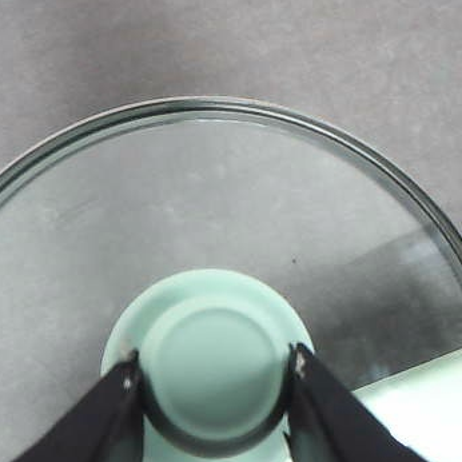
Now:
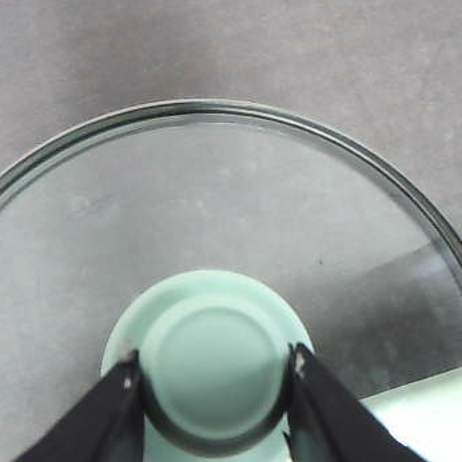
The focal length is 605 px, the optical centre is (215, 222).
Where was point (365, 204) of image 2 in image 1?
[335, 202]
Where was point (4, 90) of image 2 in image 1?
out of view
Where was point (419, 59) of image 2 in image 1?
[384, 53]
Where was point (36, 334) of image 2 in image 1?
[11, 349]
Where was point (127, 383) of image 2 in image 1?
on the gripper
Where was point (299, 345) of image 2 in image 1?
on the gripper
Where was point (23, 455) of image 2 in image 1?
on the gripper
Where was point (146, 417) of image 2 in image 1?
on the gripper
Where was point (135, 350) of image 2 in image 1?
on the gripper
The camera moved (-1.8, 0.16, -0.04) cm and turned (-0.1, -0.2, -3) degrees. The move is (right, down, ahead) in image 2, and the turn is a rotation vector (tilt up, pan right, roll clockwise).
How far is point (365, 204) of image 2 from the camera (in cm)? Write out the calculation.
Same point in image 1: (335, 202)
Lens distortion: small
With the camera's turn undone = (335, 202) rotated by (0.1, 0.2, 3) degrees = (338, 207)
Shift in x = 338 - 365 = -27 px
Pixels from centre = 338 - 215 = 123 px
Depth = (focal length * move right - pixels from centre * move ahead) / shift = (605 * (-1.8) - 123 * (-0.04)) / (-27) = (-1089 - (-4.92)) / (-27) = -1084.08 / (-27) = 40.2 cm
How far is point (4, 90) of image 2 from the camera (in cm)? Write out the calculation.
Same point in image 1: out of view, so can't triangulate
Depth by eye: about 42.2 cm
